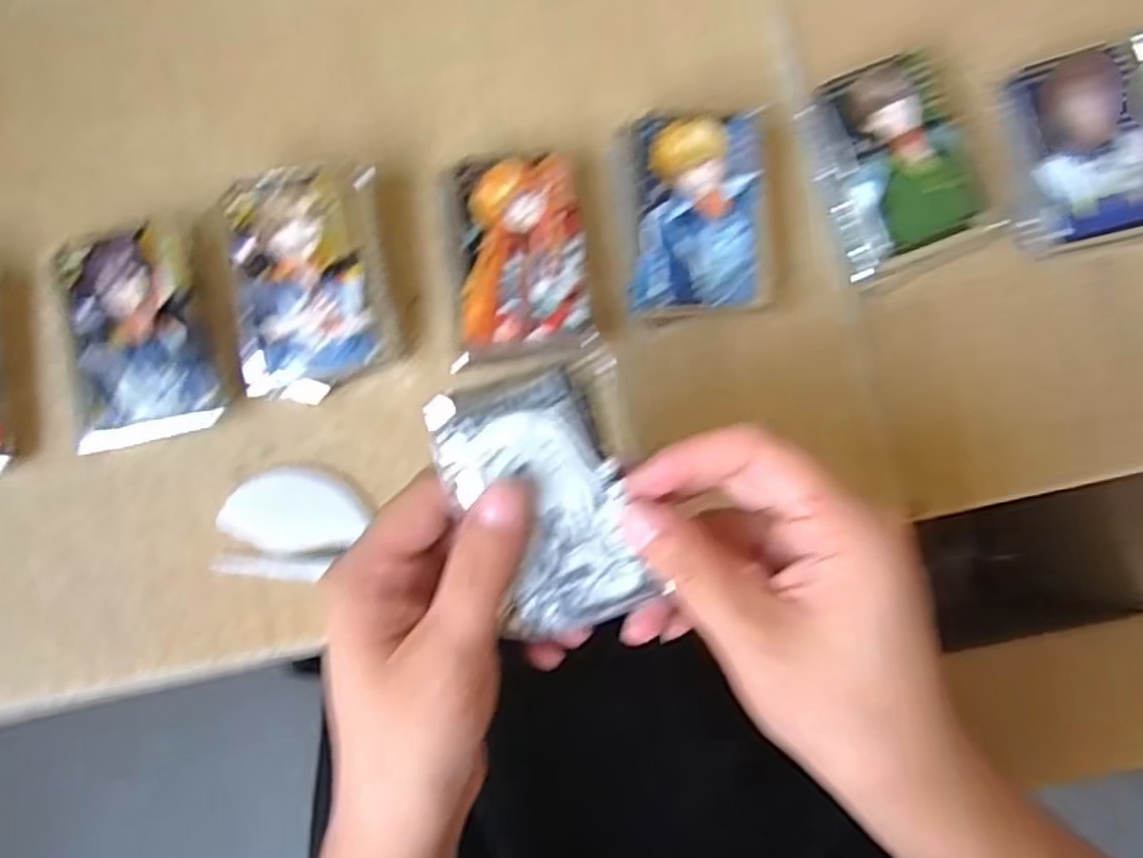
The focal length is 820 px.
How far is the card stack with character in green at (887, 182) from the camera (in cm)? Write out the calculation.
Endpoints: (856, 69), (928, 255)
Real span: about 9.3 cm
Span in the image = sqrt((928 - 856)^2 + (255 - 69)^2) = 199 px
Distance = focal length * real span / span in the image = 820 * 9.3 / 199 = 38.3 cm
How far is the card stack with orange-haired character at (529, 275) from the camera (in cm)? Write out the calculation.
Endpoints: (505, 156), (526, 355)
Real span: about 9.1 cm
Span in the image = sqrt((526 - 505)^2 + (355 - 156)^2) = 200 px
Distance = focal length * real span / span in the image = 820 * 9.1 / 200 = 37.3 cm
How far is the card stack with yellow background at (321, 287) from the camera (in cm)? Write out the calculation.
Endpoints: (310, 168), (310, 405)
Real span: about 10.6 cm
Span in the image = 405 - 168 = 237 px
Distance = focal length * real span / span in the image = 820 * 10.6 / 237 = 36.7 cm
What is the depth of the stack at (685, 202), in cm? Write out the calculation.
Endpoints: (693, 113), (693, 313)
Real span: about 9.1 cm
Span in the image = 313 - 113 = 200 px
Distance = focal length * real span / span in the image = 820 * 9.1 / 200 = 37.3 cm
